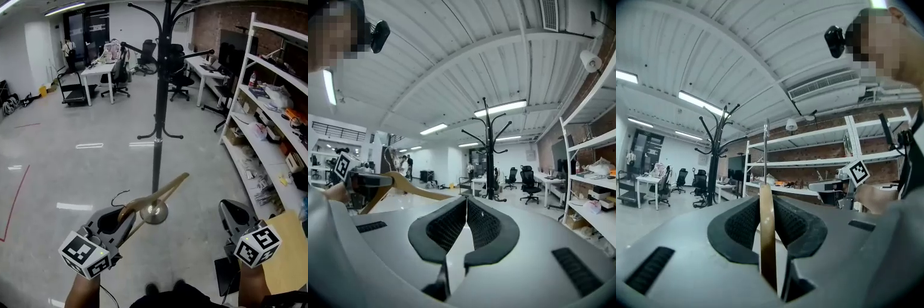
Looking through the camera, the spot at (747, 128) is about 338 centimetres away.
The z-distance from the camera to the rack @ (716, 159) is 52 centimetres.
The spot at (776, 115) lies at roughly 254 centimetres from the camera.
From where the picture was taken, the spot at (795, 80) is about 143 centimetres away.
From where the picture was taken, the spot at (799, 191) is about 124 centimetres away.
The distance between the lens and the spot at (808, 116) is 144 centimetres.
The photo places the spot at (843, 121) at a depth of 157 centimetres.
